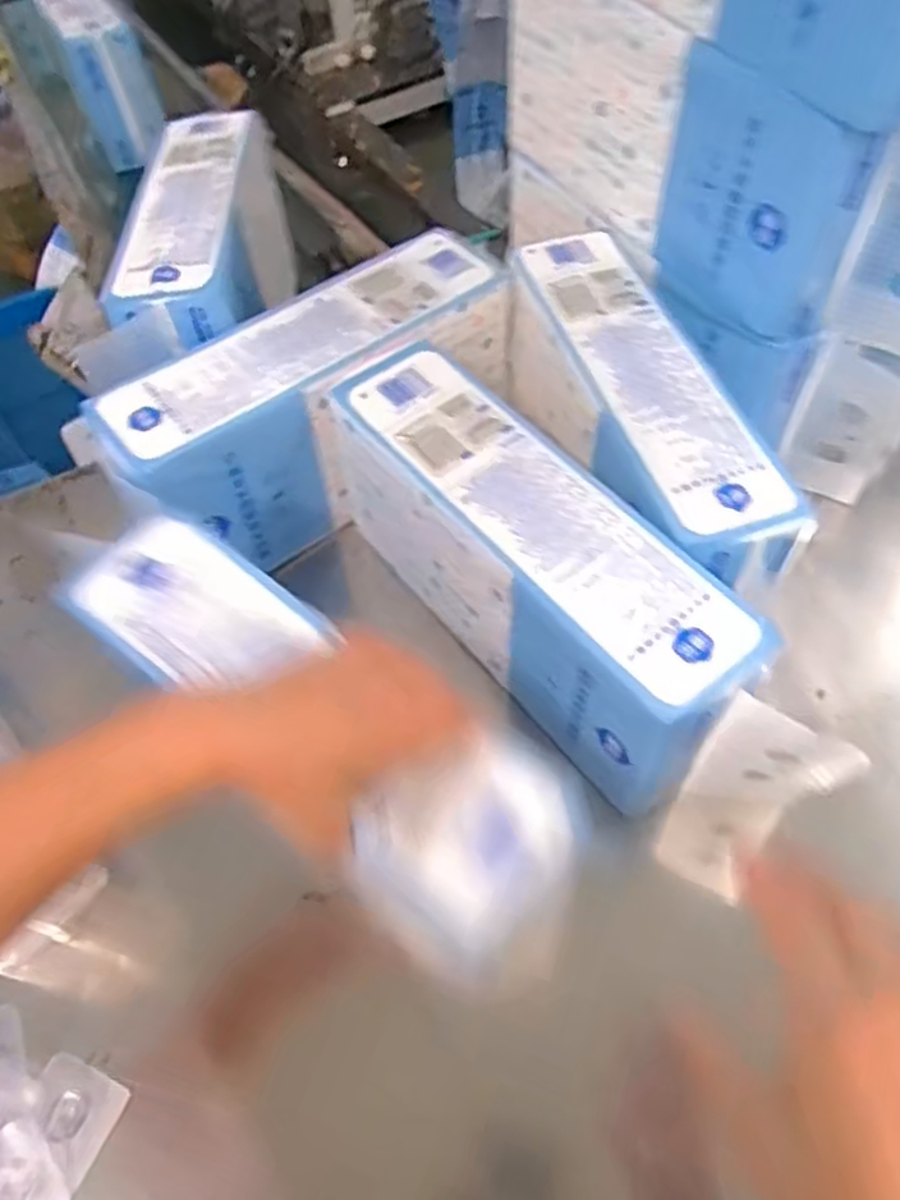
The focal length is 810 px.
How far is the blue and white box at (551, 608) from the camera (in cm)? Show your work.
Edges: (328, 400), (712, 725)
Physical span ≈ 34.3 cm
Apparent span = √((712 - 328)² + (725 - 400)²) = 503 px
Distance from the camera = focal length × physical span / apparent span = 810 × 34.3 / 503 = 55.2 cm
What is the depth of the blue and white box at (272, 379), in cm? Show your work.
Edges: (118, 478), (506, 283)
Physical span ≈ 34.3 cm
Apparent span = √((506 - 118)² + (478 - 283)²) = 434 px
Distance from the camera = focal length × physical span / apparent span = 810 × 34.3 / 434 = 64.0 cm
